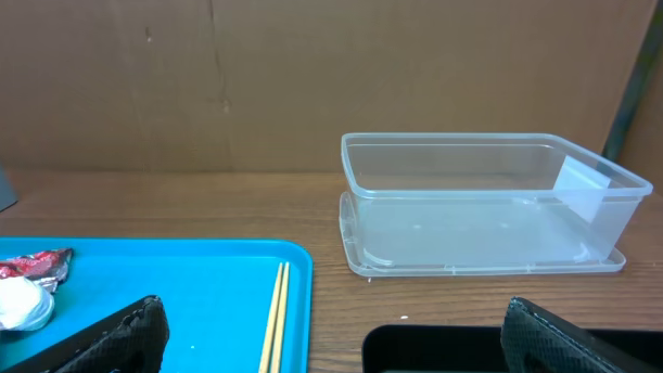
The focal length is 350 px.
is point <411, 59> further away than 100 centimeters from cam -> no
